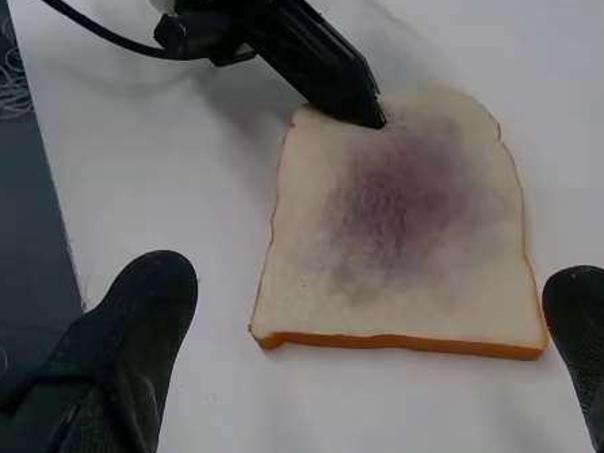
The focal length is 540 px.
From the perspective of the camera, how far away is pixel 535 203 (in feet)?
0.771

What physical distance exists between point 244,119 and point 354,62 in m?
0.065

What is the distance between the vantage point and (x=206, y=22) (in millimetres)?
261

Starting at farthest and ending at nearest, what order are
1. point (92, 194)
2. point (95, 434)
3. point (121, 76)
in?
point (121, 76) > point (92, 194) > point (95, 434)

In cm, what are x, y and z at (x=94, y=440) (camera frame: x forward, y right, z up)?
(6.2, -2.5, -2.5)

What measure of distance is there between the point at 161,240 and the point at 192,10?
0.378 ft

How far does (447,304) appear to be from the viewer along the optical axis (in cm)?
19.9

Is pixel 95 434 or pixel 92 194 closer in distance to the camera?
pixel 95 434

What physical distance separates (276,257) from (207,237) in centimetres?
3.8

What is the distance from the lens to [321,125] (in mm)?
264

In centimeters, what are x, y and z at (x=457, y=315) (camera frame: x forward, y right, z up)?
(19.7, 5.8, -3.4)

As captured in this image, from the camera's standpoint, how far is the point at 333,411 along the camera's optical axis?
0.185 m

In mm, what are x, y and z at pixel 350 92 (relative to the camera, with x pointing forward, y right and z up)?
(257, 23, 64)

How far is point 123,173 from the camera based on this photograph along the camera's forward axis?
26.8cm

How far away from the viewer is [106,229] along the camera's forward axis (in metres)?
0.247

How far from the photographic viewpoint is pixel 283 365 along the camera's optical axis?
0.648 feet

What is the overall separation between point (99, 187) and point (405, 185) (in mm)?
148

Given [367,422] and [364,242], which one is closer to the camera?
[367,422]

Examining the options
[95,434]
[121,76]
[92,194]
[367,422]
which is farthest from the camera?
[121,76]

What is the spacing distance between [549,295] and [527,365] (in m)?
0.103

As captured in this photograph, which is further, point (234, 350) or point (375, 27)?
point (375, 27)

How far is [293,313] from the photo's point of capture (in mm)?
203

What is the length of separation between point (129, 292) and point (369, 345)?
5.10 inches
